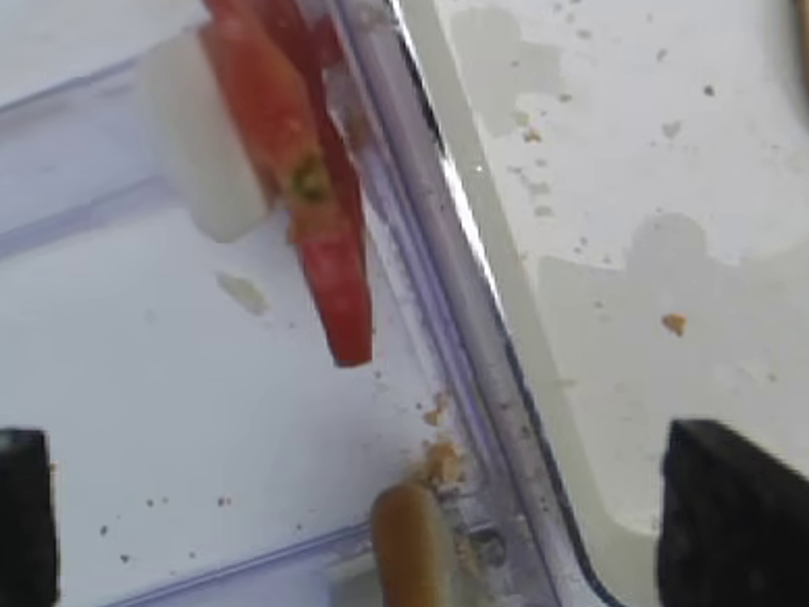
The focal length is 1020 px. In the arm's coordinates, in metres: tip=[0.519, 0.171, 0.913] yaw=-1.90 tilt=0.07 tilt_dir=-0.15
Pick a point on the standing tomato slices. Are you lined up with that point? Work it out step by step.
Standing tomato slices: at (285, 123)
Going straight down, the gripper lands at: (357, 279)
Offset right in the image ~ -0.013 m
Offset up in the image ~ 0.031 m
Image right, in the arm's axes = (cos(yaw), sin(yaw)) = (cos(-1.90), sin(-1.90)) = (-0.323, -0.946)
Image up, in the arm's axes = (-sin(yaw), cos(yaw)) = (0.946, -0.323)
Move = offset right * image right + offset up * image up = -0.013 * (-0.323, -0.946) + 0.031 * (0.946, -0.323) = (0.034, 0.002) m
Goal = tip + move = (0.519, 0.171) + (0.034, 0.002) = (0.553, 0.173) m
Distance to move = sqrt(0.034**2 + 0.002**2) = 0.034 m
Lined up (within 0.02 m)? 0.034 >= 0.02, so no
